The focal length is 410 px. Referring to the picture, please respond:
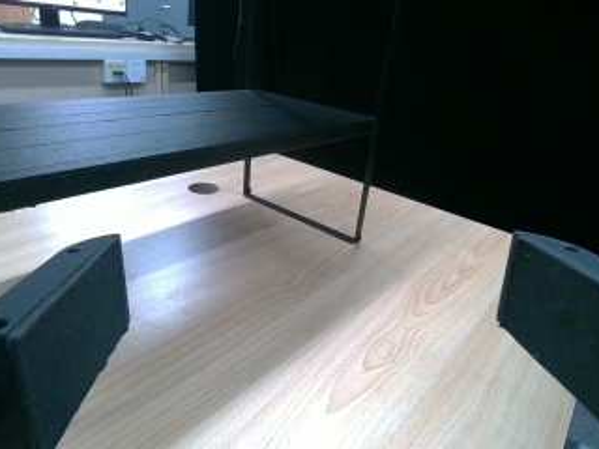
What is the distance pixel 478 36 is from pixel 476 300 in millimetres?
939

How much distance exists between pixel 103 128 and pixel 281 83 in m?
1.436

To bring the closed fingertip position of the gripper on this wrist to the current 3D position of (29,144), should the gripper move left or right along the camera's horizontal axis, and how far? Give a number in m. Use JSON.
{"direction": "left", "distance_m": 0.160}

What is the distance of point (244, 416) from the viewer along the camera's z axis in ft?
0.911

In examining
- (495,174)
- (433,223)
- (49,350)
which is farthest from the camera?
(495,174)

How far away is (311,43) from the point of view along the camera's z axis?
58.43 inches

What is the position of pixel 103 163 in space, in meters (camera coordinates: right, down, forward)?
(-0.107, -0.033, 0.215)

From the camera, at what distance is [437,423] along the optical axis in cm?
29.8

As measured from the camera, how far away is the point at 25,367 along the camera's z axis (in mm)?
57

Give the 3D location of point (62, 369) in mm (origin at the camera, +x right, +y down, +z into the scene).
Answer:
(-41, 25, 67)

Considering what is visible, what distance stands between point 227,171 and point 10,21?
1.498 meters

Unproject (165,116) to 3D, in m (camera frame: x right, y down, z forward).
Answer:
(-0.116, -0.093, 0.343)

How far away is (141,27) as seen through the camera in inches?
72.91

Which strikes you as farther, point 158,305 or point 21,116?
point 158,305

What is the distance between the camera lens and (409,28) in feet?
4.065

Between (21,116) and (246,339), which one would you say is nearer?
(21,116)

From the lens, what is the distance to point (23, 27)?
146.4cm

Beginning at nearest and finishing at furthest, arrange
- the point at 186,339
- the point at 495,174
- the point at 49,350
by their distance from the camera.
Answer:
the point at 49,350, the point at 186,339, the point at 495,174

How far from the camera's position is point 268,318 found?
14.89 inches

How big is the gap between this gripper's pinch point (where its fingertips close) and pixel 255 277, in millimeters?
332

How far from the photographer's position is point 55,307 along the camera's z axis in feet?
0.212

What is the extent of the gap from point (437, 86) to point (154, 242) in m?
1.044

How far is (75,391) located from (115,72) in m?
1.689

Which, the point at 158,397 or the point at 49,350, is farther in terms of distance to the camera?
the point at 158,397

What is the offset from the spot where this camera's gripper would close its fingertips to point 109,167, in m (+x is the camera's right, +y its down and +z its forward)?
(-0.106, -0.039, 0.103)

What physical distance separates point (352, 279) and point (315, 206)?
7.97 inches

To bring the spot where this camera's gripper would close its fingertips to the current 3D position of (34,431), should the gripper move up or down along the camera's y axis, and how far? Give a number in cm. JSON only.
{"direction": "down", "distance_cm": 2.4}
